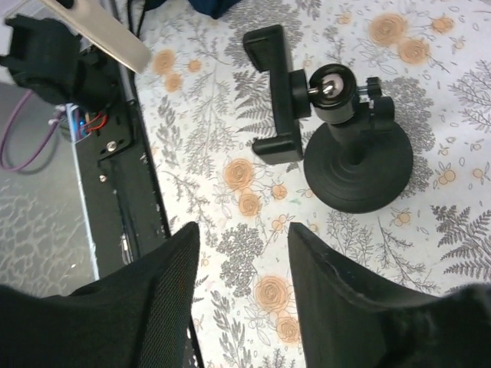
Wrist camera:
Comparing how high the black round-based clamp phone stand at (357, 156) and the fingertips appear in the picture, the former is higher.
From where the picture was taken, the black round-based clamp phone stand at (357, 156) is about 0.33 m away.
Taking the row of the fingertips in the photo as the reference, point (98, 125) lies above it.
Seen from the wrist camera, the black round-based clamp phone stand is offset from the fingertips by 0.11 m to the right.
